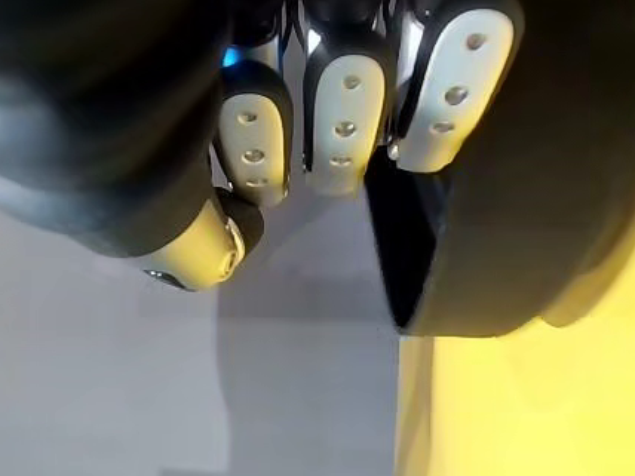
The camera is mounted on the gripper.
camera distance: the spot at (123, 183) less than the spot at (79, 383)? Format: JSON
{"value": true}
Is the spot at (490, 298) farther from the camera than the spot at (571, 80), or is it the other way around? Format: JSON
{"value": "spot at (490, 298)"}
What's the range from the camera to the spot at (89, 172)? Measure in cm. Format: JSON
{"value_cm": 5.6}
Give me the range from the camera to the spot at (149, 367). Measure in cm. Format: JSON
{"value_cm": 78.7}
